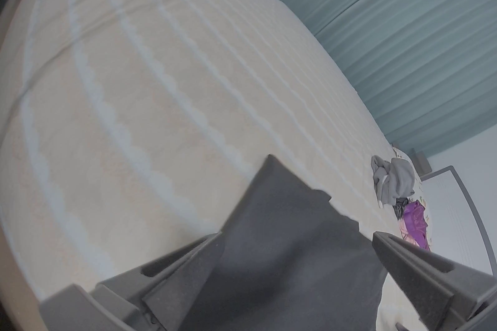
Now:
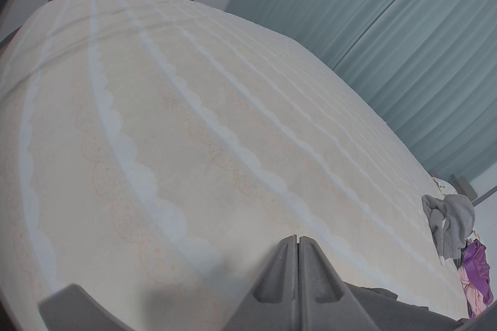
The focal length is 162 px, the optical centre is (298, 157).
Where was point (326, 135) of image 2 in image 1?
[297, 98]
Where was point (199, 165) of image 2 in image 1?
[225, 110]
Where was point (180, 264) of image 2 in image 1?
[223, 156]
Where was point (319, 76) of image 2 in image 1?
[299, 44]
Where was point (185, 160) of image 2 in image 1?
[218, 107]
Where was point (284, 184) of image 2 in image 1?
[269, 125]
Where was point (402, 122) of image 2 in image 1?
[373, 93]
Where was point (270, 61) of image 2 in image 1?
[259, 32]
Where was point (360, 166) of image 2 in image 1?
[320, 123]
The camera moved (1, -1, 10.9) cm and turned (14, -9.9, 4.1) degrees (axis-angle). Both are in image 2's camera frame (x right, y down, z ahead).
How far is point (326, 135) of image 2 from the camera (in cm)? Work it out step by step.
Same point in image 1: (297, 98)
Lens distortion: small
With the camera's turn undone = (297, 98) rotated by (-14, 9.9, -4.1) degrees = (322, 139)
Parallax in x = 322 - 326 = -4 px, too small to triangulate
Depth by eye: about 25.3 cm
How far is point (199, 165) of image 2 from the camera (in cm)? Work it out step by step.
Same point in image 1: (225, 110)
Lens distortion: too large to triangulate
Depth by eye: about 10.2 cm
